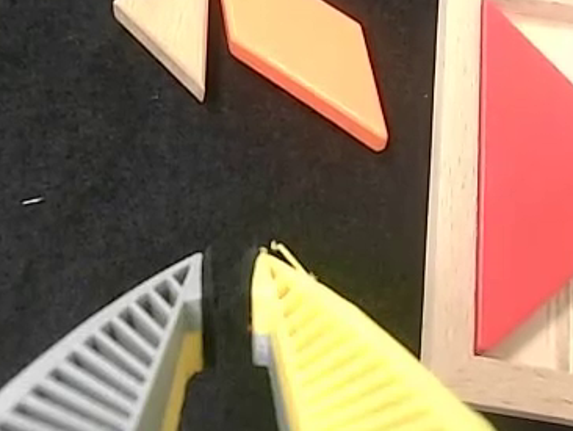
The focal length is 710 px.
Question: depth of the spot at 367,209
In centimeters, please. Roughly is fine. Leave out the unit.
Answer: 18

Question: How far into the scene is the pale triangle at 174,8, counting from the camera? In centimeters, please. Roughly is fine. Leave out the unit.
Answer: 19

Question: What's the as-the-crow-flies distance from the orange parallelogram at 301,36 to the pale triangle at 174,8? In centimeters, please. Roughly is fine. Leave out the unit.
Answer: 3

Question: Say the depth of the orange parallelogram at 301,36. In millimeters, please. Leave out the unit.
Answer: 183

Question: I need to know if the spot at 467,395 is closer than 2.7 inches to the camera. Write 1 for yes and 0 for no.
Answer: 0

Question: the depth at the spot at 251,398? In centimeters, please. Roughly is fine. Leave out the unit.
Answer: 16

